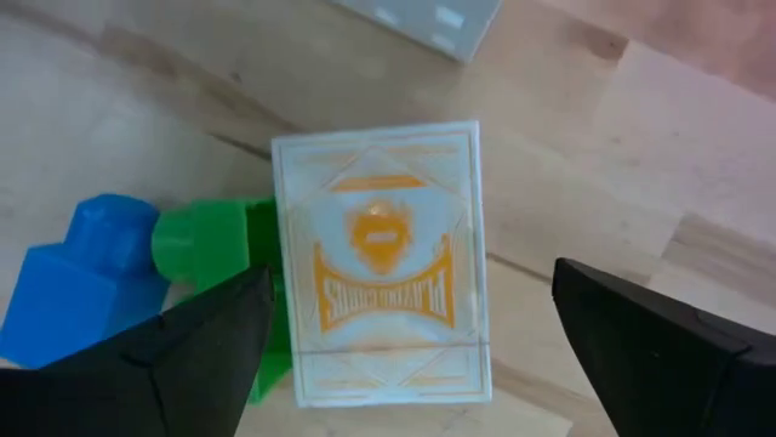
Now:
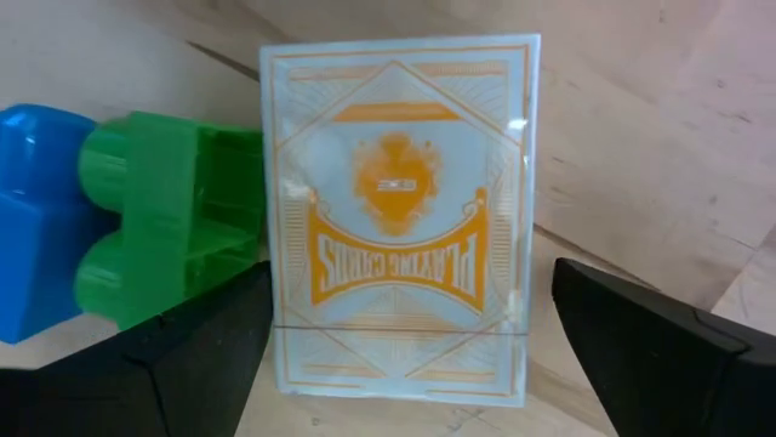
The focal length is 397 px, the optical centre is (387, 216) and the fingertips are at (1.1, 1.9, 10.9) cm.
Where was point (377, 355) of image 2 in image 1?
[376, 369]
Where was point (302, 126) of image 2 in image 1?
[306, 196]
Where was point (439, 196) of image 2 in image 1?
[414, 242]
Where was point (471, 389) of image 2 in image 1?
[451, 390]
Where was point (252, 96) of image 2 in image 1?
[265, 174]
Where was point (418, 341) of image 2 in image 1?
[407, 356]
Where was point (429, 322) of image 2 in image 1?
[414, 339]
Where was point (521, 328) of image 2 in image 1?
[485, 338]
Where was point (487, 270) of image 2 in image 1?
[454, 296]
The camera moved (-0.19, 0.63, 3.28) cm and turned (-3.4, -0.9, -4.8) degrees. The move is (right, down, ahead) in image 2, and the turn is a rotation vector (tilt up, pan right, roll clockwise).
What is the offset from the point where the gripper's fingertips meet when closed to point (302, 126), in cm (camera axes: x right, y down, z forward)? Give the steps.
Match in image 1: (306, 196)
Lens distortion: small
Without the rotation = (306, 196) rotated by (3.4, 0.9, 4.8) degrees = (315, 166)
Parallax in y = 166 - 126 = 40 px
Pixels from centre = 166 - 216 = -50 px
Depth = (focal length * move down - pixels from centre * move ahead) / parallax = (397 * 0.63 - (-50) * 3.28) / 40 = (250.11 - (-164)) / 40 = 414.11 / 40 = 10.4 cm
Right of the camera = (x - centre x) * depth / focal length = (302 - 387) * 10.4 / 397 = -2.2 cm
Down from the camera = (y - centre y) * depth / focal length = (126 - 216) * 10.4 / 397 = -2.4 cm
From the fingertips = (right, down, depth) - fingertips = (-2.2, -2.4, 10.4) - (1.1, 1.9, 10.9) = (-3.3, -4.3, -0.5) cm
Would closing now pinch that exact spot? no
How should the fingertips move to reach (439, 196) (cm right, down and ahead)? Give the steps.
Match in image 1: (414, 242)
Lens distortion: small
Without the rotation = (414, 242) rotated by (3.4, 0.9, 4.8) degrees = (419, 221)
Parallax in y = 221 - 196 = 25 px
Pixels from centre = 221 - 216 = 5 px
Depth = (focal length * move down - pixels from centre * move ahead) / parallax = (397 * 0.63 - 5 * 3.28) / 25 = (250.11 - 16.4) / 25 = 233.71 / 25 = 9.3 cm
Right of the camera = (x - centre x) * depth / focal length = (439 - 387) * 9.3 / 397 = 1.2 cm
Down from the camera = (y - centre y) * depth / focal length = (196 - 216) * 9.3 / 397 = -0.5 cm
From the fingertips = (right, down, depth) - fingertips = (1.2, -0.5, 9.3) - (1.1, 1.9, 10.9) = (0.1, -2.4, -1.6) cm
Would closing now pinch that exact spot? no
